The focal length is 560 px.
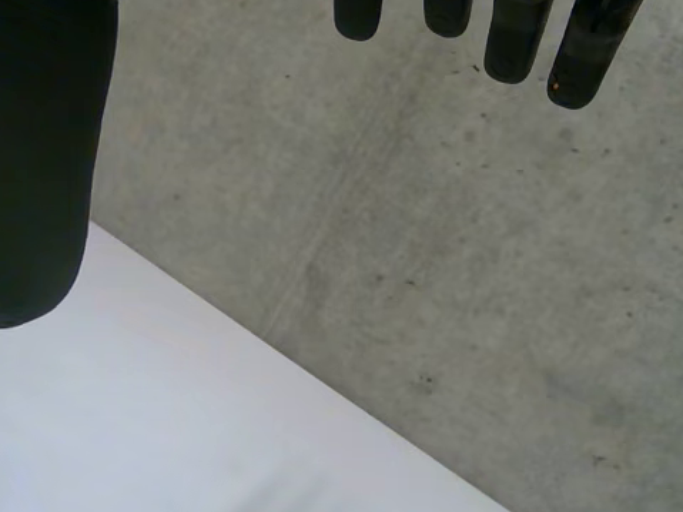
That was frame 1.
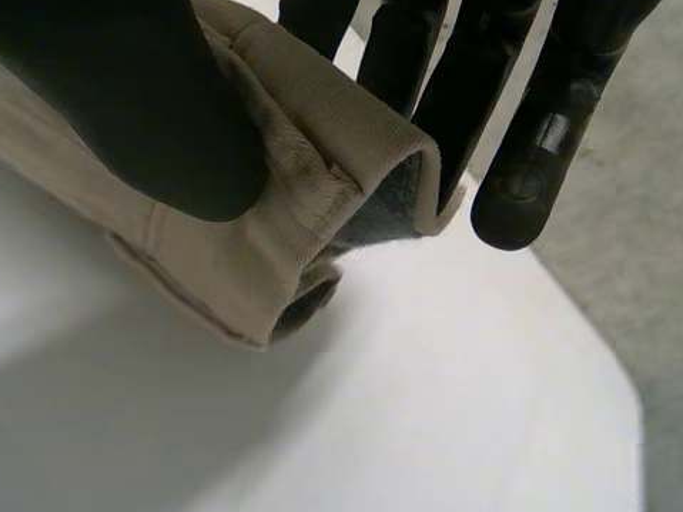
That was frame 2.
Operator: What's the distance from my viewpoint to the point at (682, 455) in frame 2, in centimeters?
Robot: 61.9 cm.
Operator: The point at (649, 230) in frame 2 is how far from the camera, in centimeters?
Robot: 56.7 cm.
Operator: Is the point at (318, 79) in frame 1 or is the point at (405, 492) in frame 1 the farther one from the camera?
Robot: The point at (318, 79) in frame 1.
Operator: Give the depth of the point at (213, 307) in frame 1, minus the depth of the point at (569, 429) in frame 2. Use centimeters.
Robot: 30.9 cm.
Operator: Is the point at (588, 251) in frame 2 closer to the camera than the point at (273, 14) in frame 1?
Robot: Yes.
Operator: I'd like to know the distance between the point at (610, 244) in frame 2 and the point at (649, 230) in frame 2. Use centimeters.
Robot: 3.9 cm.
